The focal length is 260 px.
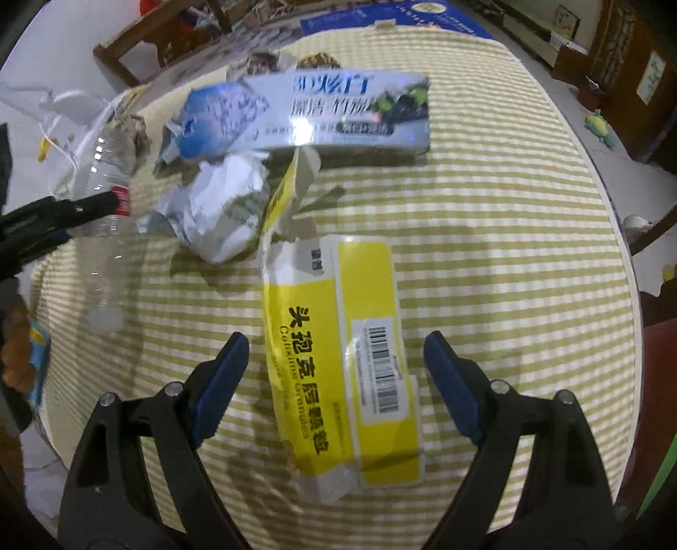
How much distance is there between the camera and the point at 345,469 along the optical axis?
80 mm

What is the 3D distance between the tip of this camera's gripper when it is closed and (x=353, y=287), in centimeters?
3.8

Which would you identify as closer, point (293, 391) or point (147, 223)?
point (293, 391)

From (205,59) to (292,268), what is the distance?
0.501 m

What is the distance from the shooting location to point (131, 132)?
0.196 meters

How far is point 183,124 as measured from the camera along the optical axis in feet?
0.402

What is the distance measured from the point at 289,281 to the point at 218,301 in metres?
0.074

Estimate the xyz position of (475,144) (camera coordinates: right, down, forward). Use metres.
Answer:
(0.098, -0.085, 0.151)

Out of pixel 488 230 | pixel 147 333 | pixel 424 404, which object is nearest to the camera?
pixel 424 404

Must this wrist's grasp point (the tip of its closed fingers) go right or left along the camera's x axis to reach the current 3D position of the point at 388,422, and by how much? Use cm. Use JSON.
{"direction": "right", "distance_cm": 2.0}

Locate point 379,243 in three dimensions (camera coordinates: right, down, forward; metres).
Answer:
(0.019, -0.009, 0.112)

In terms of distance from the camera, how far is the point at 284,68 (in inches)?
5.48

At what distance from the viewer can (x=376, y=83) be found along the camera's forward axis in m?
0.115

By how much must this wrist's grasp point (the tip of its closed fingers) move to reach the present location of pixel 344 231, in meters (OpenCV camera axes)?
(0.003, -0.056, 0.019)

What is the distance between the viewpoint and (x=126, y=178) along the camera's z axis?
0.151 meters

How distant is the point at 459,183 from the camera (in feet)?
0.472

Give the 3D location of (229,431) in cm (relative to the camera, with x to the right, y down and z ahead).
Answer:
(-6.3, 9.9, 12.2)

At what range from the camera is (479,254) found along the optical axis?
0.422 ft

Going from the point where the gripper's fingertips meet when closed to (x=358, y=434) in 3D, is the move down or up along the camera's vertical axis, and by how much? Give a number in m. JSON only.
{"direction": "down", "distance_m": 0.029}

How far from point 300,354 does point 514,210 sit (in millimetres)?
147

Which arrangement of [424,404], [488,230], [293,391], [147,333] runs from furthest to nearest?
[147,333] → [488,230] → [424,404] → [293,391]

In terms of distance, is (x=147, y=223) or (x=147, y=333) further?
(x=147, y=333)

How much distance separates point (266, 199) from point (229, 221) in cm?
2.3

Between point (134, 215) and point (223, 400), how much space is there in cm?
22.5

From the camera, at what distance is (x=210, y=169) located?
0.125 metres

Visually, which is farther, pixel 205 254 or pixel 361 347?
pixel 205 254

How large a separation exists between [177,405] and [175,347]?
10.2 cm
